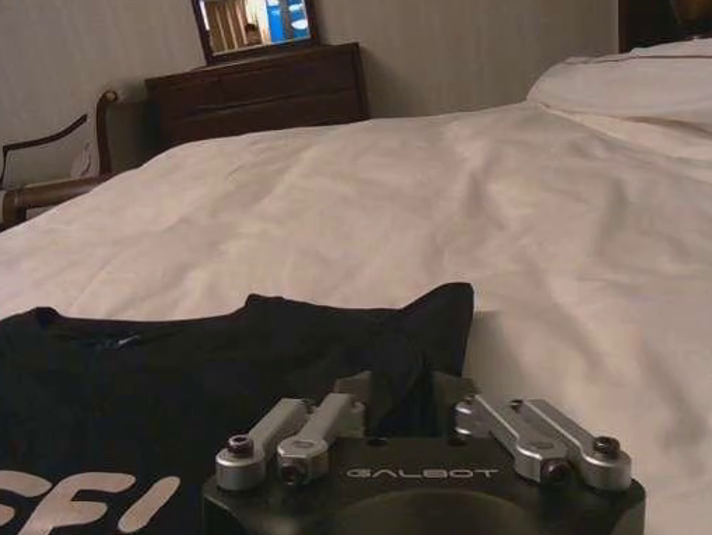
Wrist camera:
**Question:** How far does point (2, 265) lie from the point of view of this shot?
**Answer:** approx. 630 millimeters

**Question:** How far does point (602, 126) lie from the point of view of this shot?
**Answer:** approx. 943 millimeters

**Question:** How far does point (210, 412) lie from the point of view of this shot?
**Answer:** approx. 295 millimeters

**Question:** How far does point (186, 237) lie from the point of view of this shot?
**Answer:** approx. 595 millimeters

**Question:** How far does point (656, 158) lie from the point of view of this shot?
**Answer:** approx. 648 millimeters

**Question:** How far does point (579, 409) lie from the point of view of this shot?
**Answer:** approx. 265 millimeters

